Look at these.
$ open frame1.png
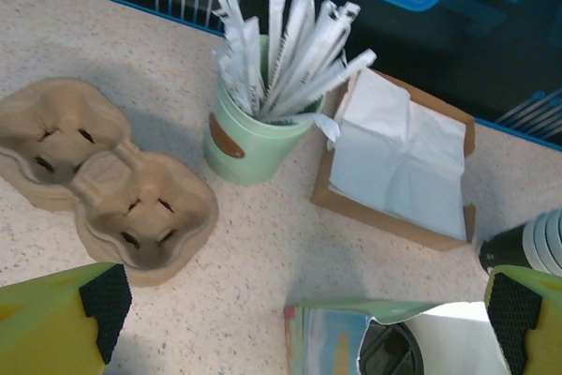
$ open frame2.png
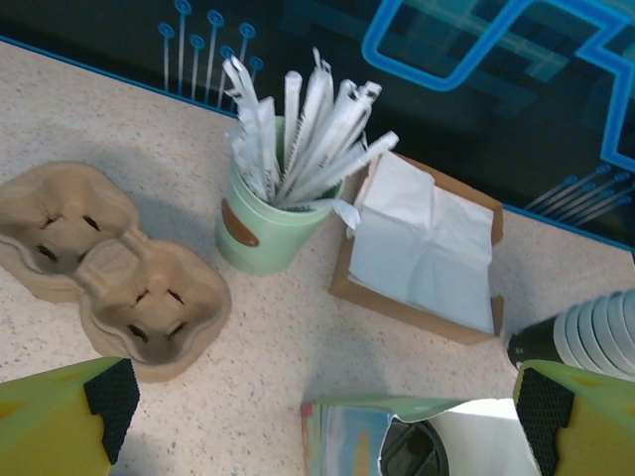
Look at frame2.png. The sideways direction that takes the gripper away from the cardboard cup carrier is right.
